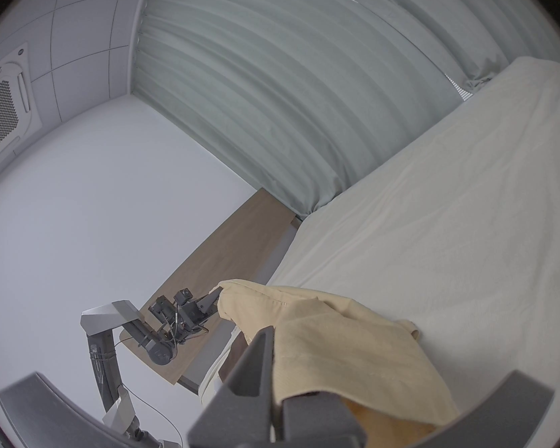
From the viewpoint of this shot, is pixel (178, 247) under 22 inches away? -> nope
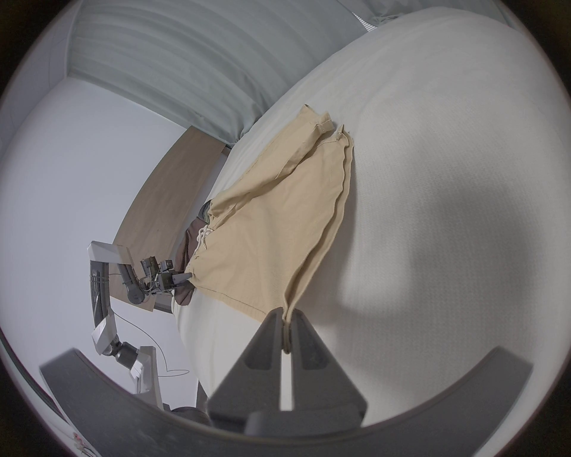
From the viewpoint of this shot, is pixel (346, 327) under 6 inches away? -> yep
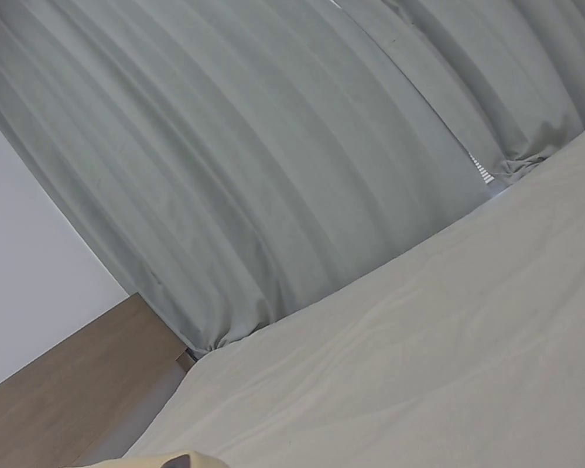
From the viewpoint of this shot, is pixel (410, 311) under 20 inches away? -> nope
